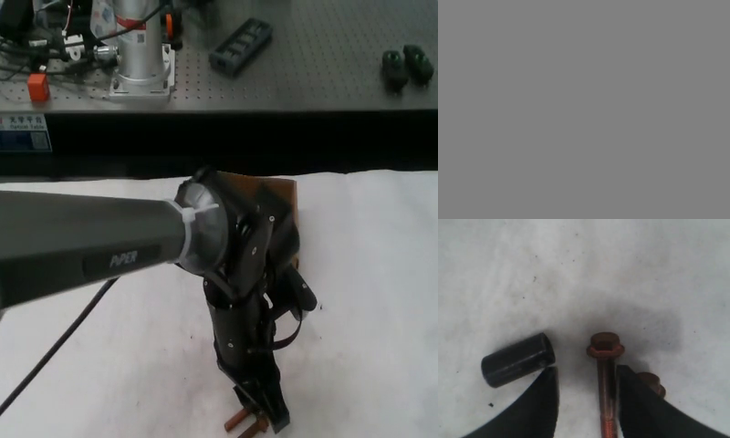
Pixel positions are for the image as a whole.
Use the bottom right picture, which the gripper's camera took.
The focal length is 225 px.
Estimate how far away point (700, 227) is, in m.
0.13
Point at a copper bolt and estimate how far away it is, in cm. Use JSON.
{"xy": [605, 374], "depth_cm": 11.8}
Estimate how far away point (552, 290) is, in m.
0.12
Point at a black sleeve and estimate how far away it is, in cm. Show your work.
Pixel: (517, 360)
Endpoints: (511, 345), (523, 376)
Size in pixels = √((523 - 511)² + (376 - 345)²) = 33 px
Actual size ≈ 1.6 cm
Distance from the camera = focal length × actual size / size in pixels = 225 × 1.6 / 33 = 10.9 cm
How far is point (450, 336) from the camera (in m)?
0.12
